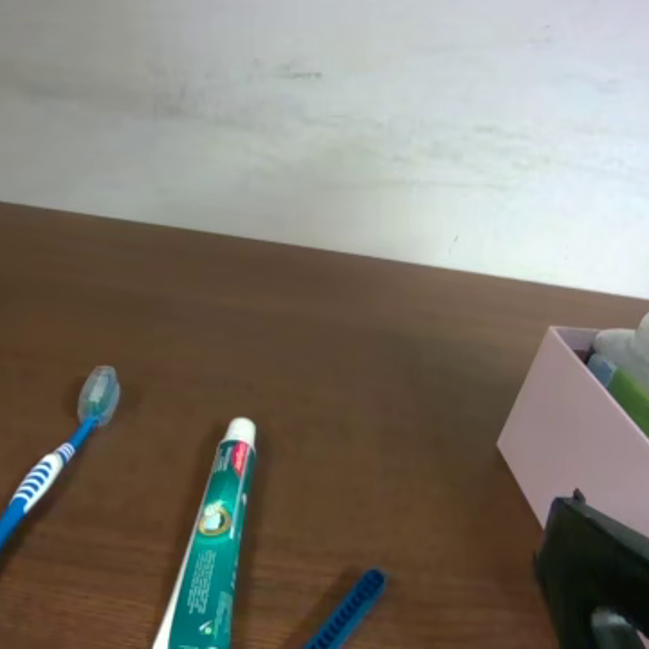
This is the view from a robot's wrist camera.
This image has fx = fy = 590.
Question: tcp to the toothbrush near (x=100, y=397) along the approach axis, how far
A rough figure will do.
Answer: ~22 centimetres

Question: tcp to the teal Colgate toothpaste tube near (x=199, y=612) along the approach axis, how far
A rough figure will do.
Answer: ~10 centimetres

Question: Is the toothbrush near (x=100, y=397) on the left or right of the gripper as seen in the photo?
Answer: Left

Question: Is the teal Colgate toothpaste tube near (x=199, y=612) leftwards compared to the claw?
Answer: Yes

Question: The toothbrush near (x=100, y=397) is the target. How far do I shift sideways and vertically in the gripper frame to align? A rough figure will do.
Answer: Left by 10 centimetres / down by 12 centimetres

